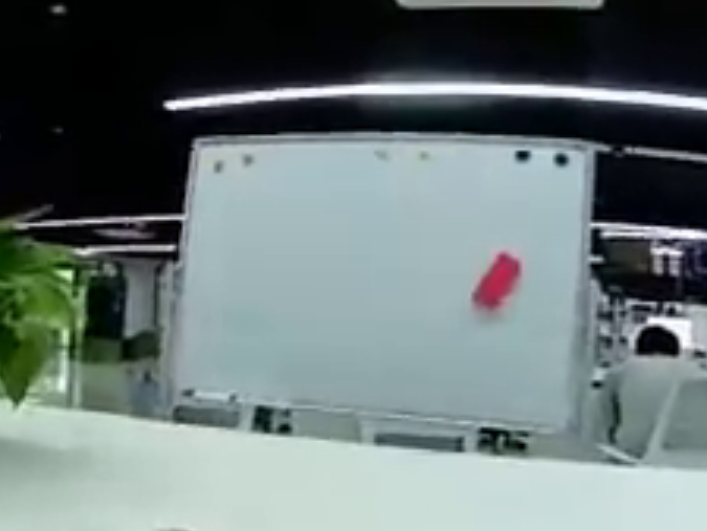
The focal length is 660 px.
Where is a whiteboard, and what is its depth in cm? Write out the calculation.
Pixel: (340, 256)
Endpoints: (378, 411), (386, 135)
Apparent span = sqrt((386 - 378)^2 + (411 - 135)^2) = 276 px
Actual span ≈ 60.4 cm
Distance = focal length * actual span / apparent span = 660 * 60.4 / 276 = 144.4 cm
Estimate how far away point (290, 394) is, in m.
1.45
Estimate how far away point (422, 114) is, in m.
4.57
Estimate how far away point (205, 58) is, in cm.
382.7
